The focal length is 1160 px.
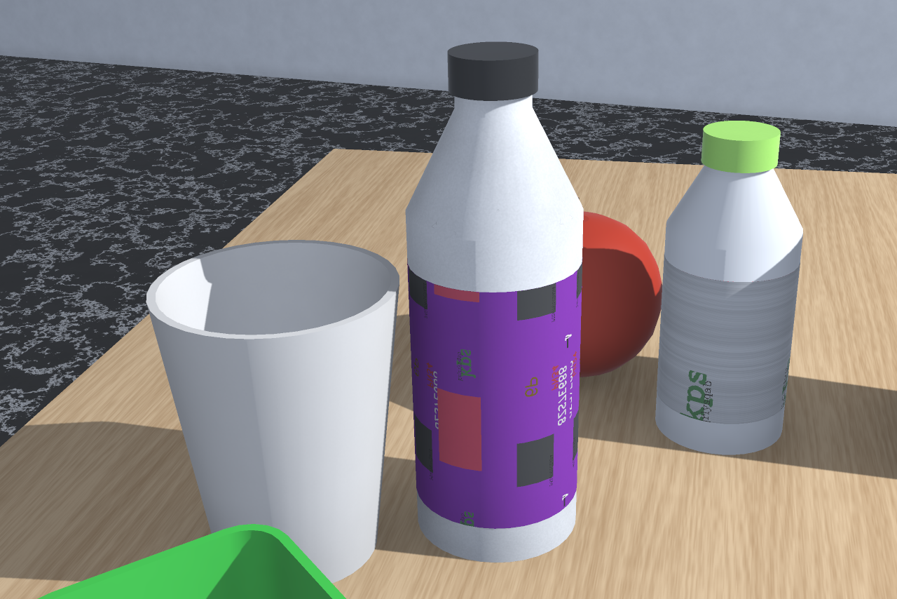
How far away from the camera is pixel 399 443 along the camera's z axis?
0.505 meters

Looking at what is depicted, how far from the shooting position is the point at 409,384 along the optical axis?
0.555 m

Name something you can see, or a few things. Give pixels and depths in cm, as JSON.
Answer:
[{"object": "bottle", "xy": [729, 297], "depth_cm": 46.1}]

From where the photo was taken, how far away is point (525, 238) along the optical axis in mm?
376

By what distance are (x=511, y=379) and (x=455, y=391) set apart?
0.021 metres

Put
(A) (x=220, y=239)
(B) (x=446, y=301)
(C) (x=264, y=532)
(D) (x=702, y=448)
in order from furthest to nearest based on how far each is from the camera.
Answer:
(A) (x=220, y=239) > (D) (x=702, y=448) > (B) (x=446, y=301) > (C) (x=264, y=532)

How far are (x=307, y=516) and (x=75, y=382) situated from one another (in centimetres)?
21.7

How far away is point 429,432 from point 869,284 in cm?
34.3

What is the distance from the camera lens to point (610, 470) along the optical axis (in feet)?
1.577

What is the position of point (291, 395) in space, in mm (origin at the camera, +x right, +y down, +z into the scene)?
(-50, 31, 370)

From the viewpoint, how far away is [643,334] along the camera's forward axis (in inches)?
20.94

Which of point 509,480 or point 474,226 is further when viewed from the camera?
point 509,480

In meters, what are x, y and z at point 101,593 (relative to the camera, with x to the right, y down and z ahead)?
(-0.094, 0.079, 0.312)

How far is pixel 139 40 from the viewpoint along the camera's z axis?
4.556m

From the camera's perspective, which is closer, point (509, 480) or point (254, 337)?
point (254, 337)

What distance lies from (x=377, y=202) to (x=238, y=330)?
1.226 feet

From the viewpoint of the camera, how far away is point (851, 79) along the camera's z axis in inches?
139.81

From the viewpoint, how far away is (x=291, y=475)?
1.268 feet
